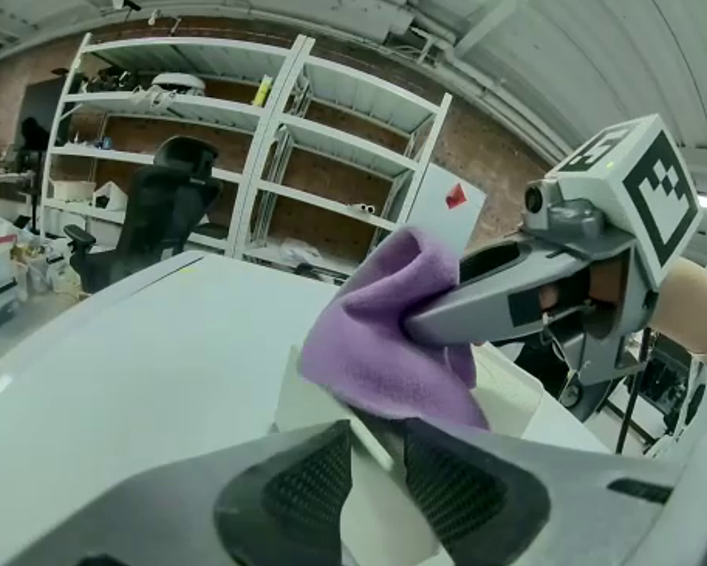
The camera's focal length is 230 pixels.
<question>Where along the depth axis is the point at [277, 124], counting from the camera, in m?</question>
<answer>1.27 m.</answer>
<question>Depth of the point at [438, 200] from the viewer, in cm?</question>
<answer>155 cm.</answer>
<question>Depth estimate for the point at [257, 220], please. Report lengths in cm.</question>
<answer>195 cm.</answer>
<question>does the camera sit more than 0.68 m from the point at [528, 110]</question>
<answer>Yes.</answer>
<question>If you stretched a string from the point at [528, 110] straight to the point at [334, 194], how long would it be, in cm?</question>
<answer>195 cm.</answer>
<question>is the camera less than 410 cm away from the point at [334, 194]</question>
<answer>Yes.</answer>
